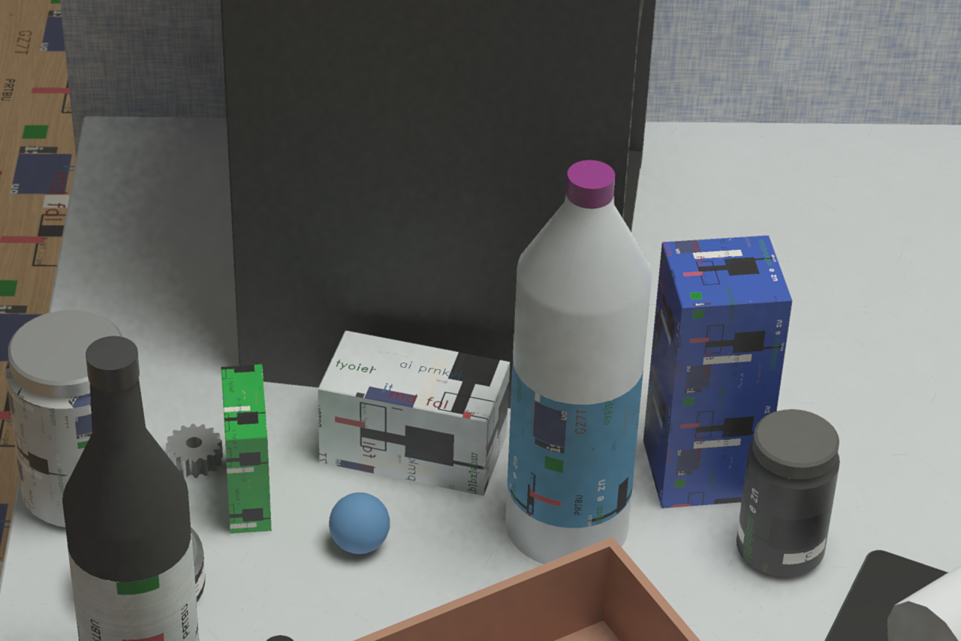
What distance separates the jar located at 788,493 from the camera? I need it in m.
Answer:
In this image, the depth of the jar located at 788,493 is roughly 1.64 meters.
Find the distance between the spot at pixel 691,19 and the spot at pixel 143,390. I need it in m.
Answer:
Taking depth into account, the spot at pixel 691,19 and the spot at pixel 143,390 are 0.57 meters apart.
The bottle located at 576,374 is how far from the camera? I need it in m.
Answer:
Looking through the camera, the bottle located at 576,374 is about 1.58 meters away.
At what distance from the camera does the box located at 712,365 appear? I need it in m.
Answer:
The depth at the box located at 712,365 is 1.66 meters.
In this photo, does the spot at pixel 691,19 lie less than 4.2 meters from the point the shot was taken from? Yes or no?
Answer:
yes
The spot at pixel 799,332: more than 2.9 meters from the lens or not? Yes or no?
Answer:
no
